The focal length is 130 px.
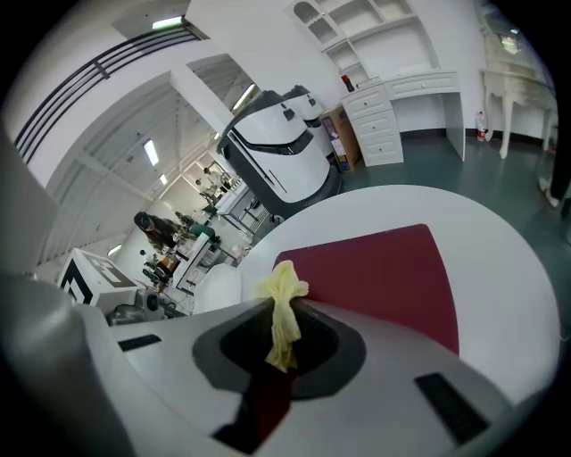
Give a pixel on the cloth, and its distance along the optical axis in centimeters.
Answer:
(284,309), 9.1 centimeters

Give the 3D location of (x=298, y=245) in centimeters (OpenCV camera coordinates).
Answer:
(2.3, 2.3, 22.6)

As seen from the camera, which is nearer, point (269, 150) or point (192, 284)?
point (269, 150)

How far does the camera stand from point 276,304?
3.69 inches

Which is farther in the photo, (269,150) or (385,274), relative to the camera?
(269,150)

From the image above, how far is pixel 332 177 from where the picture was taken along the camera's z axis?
3.741 feet

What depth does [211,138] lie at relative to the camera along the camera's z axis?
4.132 m

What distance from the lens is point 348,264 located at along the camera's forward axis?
0.344 feet

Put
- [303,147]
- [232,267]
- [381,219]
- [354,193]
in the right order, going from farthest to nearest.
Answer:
[303,147]
[232,267]
[354,193]
[381,219]

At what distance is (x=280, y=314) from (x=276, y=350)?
3.2cm

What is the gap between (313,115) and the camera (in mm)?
1143

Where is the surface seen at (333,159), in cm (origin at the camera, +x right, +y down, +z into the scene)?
(54.5, -80.9, 136.2)

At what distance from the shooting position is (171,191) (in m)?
3.993

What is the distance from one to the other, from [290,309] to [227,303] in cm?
15.6

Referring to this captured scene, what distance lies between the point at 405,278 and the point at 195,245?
179.7 centimetres

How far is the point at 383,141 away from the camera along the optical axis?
36.42 inches

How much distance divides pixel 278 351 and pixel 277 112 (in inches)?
43.49

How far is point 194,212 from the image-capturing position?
471.2cm
